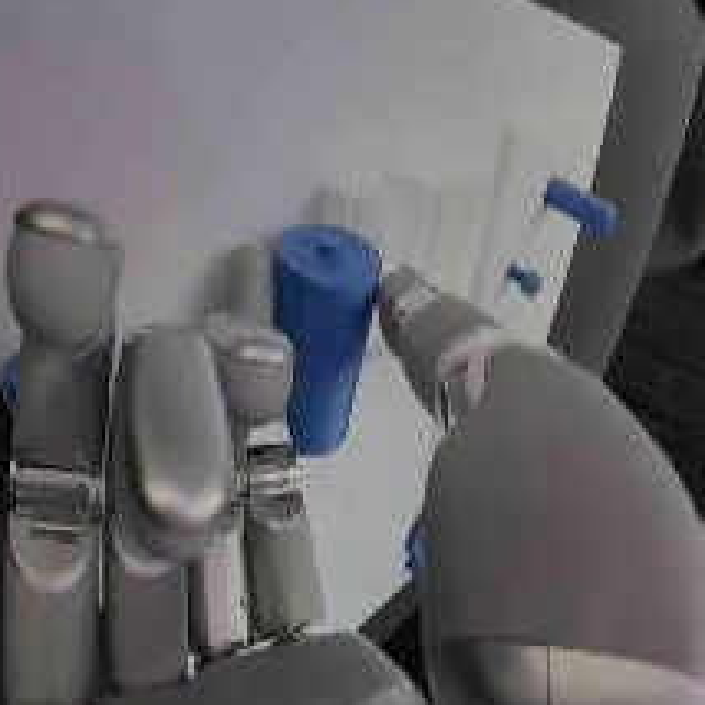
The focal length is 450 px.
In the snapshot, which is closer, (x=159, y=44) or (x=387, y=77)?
(x=159, y=44)

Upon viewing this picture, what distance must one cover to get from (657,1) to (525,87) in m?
0.255

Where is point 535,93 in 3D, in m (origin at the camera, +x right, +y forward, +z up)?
(0.099, 0.214, 0.111)

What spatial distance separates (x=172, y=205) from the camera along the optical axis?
11.5 centimetres

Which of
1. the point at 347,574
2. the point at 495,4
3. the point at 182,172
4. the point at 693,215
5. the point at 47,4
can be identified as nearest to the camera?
the point at 47,4

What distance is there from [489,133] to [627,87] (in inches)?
8.92

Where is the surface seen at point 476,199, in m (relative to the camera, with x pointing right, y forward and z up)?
(0.062, 0.214, 0.061)

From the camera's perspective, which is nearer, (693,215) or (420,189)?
(420,189)

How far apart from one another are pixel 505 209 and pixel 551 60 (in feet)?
0.241

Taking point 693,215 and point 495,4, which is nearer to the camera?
point 495,4

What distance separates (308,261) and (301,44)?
5.3cm

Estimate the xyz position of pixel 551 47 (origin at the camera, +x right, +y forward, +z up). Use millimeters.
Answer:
(109, 209, 133)

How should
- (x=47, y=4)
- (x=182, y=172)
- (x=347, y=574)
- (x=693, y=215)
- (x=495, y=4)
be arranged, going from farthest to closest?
1. (x=693, y=215)
2. (x=347, y=574)
3. (x=495, y=4)
4. (x=182, y=172)
5. (x=47, y=4)

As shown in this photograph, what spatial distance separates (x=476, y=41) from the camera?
0.169m

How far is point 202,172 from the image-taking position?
117mm

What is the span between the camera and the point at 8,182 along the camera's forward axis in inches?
3.22

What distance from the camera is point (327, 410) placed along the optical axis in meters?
0.152

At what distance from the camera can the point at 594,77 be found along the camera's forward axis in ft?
0.845

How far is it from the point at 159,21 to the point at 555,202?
0.754ft

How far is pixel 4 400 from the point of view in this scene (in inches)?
4.09

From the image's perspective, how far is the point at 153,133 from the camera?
10.3 cm

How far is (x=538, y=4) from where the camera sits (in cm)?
19.3
